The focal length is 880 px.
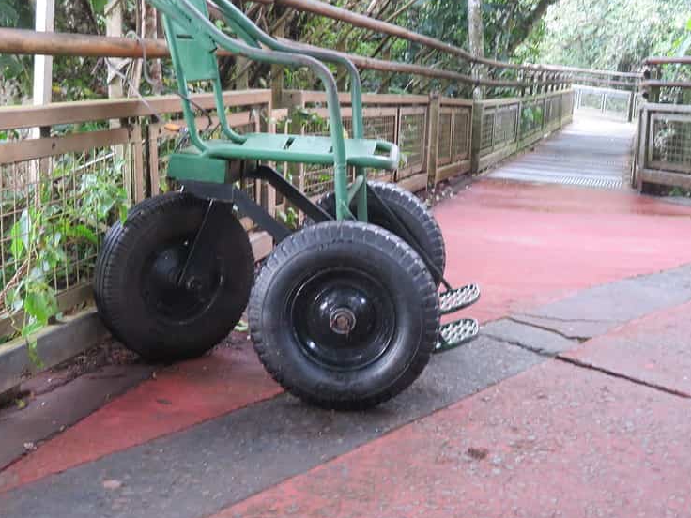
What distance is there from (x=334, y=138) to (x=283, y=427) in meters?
0.79

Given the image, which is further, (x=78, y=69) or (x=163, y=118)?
(x=78, y=69)

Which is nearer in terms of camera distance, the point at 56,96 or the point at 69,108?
the point at 69,108

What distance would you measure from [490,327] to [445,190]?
4.19 m

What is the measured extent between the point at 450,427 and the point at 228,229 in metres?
0.96

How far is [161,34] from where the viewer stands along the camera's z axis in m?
3.73

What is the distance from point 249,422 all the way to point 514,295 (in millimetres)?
1792

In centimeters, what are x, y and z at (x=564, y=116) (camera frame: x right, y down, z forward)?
(493, -320, 1969)

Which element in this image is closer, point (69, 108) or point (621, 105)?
point (69, 108)

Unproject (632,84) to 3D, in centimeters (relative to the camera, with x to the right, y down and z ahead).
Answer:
(898, -545, 2732)

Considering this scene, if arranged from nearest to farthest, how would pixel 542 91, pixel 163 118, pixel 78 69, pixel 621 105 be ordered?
1. pixel 163 118
2. pixel 78 69
3. pixel 542 91
4. pixel 621 105

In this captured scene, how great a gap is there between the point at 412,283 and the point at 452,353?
2.43 ft

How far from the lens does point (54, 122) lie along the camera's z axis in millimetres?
2386

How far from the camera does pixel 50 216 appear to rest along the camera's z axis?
246 centimetres

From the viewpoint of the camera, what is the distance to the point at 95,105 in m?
2.54

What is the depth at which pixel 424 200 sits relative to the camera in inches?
263

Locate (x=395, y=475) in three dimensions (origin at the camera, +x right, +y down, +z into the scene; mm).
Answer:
(119, 512, 2110)

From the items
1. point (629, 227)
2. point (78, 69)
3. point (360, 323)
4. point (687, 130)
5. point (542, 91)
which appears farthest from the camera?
point (542, 91)

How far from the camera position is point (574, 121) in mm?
22953

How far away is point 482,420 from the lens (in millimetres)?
2448

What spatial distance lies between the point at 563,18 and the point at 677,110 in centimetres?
2737

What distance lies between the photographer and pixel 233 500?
198 cm

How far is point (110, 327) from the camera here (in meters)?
2.64
